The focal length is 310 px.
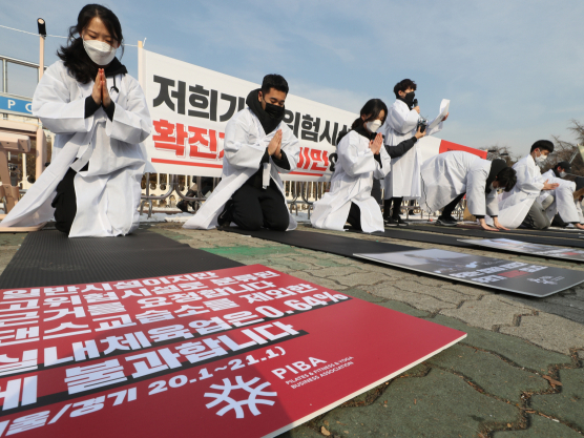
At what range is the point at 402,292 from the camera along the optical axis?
4.90 feet

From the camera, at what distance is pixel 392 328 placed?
977 mm

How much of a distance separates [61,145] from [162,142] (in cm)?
179

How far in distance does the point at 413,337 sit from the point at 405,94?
17.3ft

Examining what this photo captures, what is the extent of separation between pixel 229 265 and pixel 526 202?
250 inches

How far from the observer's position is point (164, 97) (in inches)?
179

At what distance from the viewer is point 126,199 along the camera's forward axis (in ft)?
9.48

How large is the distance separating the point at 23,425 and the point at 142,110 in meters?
2.87

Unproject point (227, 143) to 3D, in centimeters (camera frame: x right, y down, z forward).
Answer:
(-73, -85, 355)

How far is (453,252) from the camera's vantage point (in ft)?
8.23

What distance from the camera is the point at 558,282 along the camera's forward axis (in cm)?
169

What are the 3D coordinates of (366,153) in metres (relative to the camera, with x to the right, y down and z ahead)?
(0.97, -0.85, 4.10)

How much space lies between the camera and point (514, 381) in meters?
0.77

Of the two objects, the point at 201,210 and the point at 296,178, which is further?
the point at 296,178

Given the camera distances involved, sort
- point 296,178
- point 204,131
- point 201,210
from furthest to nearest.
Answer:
point 296,178, point 204,131, point 201,210

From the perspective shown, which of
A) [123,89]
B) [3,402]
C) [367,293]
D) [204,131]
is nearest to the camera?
[3,402]

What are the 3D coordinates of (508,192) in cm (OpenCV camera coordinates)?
(435, -53, 629)

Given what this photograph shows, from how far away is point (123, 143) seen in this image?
2.92 meters

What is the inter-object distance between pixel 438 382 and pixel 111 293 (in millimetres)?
1112

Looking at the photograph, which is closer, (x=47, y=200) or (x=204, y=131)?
(x=47, y=200)

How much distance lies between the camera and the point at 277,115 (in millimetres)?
3717

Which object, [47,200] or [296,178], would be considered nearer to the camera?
[47,200]

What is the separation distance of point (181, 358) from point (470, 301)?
1239 mm
